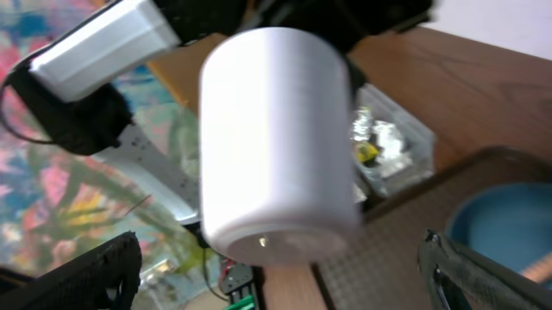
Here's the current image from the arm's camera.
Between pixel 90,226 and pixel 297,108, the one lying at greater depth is pixel 90,226.
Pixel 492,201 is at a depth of 41 centimeters.
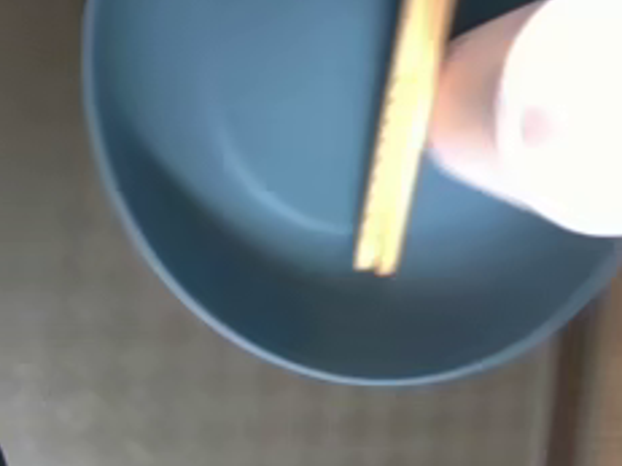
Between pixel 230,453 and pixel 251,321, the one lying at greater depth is pixel 230,453.
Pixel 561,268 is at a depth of 31 centimeters.
